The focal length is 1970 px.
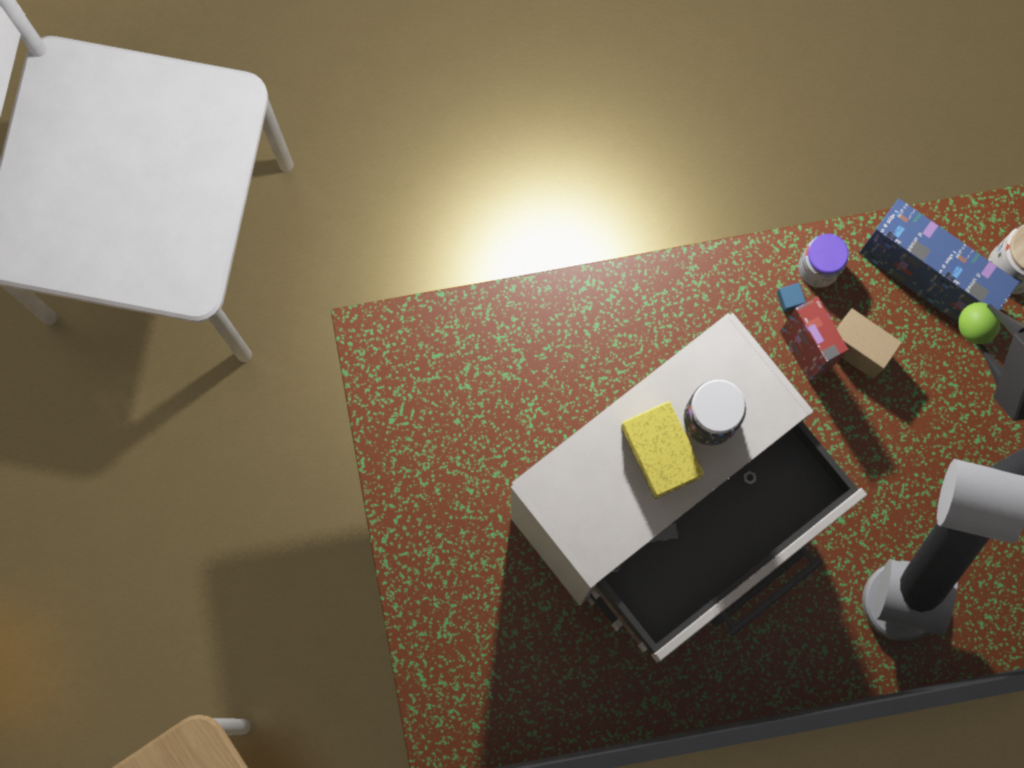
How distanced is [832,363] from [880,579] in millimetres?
334

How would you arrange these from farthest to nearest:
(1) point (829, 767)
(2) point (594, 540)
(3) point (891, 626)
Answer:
(1) point (829, 767), (3) point (891, 626), (2) point (594, 540)

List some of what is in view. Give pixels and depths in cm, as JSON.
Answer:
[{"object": "sponge", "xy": [662, 450], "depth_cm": 262.1}]

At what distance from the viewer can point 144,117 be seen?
335.1cm

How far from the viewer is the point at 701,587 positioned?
106.51 inches

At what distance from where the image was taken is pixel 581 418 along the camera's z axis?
308.8 cm

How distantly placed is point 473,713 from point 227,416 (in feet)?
3.182

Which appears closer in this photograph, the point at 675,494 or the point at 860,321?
the point at 675,494

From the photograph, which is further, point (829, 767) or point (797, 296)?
point (829, 767)

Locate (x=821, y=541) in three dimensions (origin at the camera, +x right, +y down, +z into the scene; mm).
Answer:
(479, 244, 3056)

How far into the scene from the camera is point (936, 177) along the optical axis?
381.0 centimetres

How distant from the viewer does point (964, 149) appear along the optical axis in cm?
381.9

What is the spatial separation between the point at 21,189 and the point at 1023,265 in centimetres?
164.3

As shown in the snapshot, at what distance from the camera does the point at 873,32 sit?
151.93 inches

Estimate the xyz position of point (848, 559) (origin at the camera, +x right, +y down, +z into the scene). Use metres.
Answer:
(0.520, 0.271, 3.051)

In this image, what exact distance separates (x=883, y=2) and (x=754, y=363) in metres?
1.448

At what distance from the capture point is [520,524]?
9.740ft

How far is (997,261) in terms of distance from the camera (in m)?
3.058
